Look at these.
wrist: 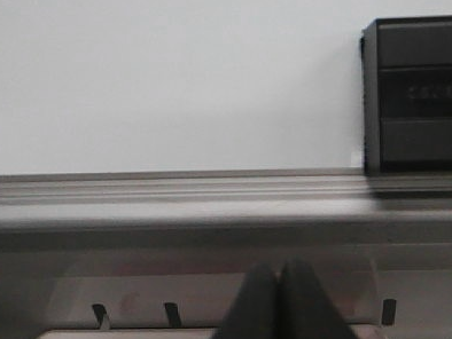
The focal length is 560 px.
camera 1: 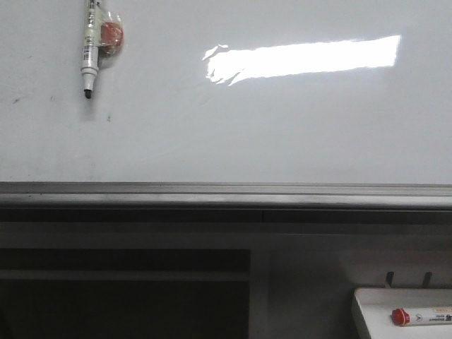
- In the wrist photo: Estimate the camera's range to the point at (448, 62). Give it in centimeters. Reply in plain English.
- The camera sees the point at (448, 62) at a depth of 17.0 centimeters.
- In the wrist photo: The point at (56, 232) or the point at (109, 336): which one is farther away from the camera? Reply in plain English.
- Between the point at (109, 336) and the point at (56, 232), the one that lies farther from the camera is the point at (109, 336).
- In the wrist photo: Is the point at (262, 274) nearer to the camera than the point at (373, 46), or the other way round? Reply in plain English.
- In the comparison between the point at (373, 46) and the point at (262, 274), the closer to the camera is the point at (262, 274).
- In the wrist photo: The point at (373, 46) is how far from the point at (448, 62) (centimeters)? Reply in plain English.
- The point at (373, 46) lies at a distance from the point at (448, 62) of about 2.4 centimeters.
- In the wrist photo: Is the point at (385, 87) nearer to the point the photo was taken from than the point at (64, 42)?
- Yes
